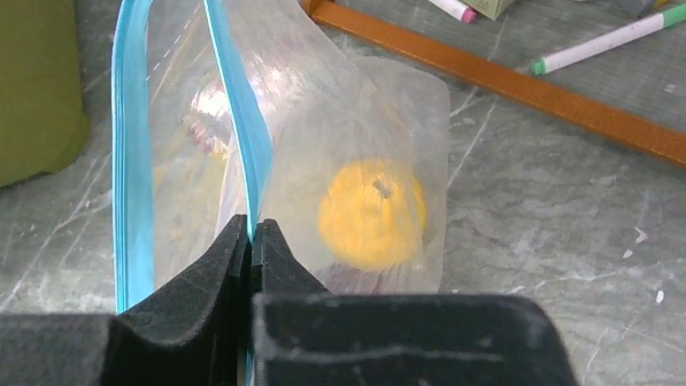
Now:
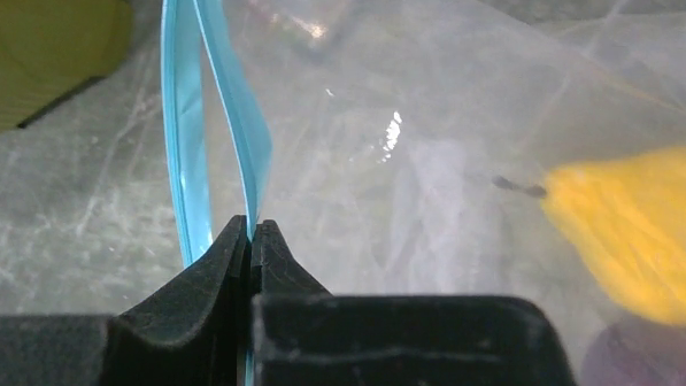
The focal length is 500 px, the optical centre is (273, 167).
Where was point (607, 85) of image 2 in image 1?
[445, 228]
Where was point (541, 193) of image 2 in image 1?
hidden
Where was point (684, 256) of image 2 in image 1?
hidden
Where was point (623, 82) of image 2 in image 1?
[455, 227]
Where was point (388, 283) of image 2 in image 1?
hidden
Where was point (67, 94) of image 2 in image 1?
[11, 184]
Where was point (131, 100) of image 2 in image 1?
[76, 197]
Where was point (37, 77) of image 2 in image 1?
out of view
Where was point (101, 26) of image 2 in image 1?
[65, 132]
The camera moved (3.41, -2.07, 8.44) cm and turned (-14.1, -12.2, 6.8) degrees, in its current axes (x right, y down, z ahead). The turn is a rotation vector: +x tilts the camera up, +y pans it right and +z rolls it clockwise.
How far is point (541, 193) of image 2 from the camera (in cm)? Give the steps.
In image 1: hidden, so can't triangulate
Depth by eye ≈ 27.3 cm
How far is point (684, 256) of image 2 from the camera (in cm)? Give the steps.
In image 1: hidden, so can't triangulate
Depth by eye ≈ 23.2 cm
